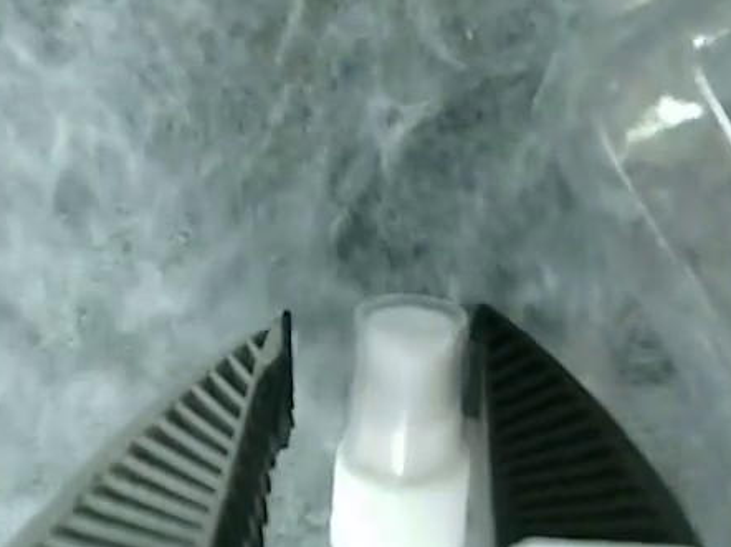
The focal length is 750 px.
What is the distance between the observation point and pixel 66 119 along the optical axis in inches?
4.32

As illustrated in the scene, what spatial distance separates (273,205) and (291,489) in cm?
5.1

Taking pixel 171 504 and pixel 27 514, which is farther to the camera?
pixel 27 514

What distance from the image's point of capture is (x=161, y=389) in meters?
0.125

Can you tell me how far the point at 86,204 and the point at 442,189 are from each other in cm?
5.4

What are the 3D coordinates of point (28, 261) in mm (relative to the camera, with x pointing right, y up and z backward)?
(-52, 2, -117)

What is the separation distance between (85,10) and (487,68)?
57mm

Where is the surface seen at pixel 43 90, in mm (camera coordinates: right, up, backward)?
(-46, 27, -108)

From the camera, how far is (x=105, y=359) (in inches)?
4.85

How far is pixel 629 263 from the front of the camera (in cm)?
11.6

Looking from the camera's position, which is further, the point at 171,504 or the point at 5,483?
the point at 5,483

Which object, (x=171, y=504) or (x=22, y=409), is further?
(x=22, y=409)

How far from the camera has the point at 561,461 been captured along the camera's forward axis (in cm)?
9.3

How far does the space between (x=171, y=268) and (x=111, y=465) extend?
3.3cm

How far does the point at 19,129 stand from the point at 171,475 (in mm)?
56

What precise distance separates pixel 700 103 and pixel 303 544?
3.90 inches

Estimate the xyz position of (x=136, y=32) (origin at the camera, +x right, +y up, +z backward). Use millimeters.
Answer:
(-32, 34, -105)

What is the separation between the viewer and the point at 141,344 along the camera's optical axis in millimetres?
122

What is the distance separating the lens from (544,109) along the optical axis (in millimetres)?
108

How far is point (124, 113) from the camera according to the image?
10.9cm

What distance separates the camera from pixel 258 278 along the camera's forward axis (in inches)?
4.63
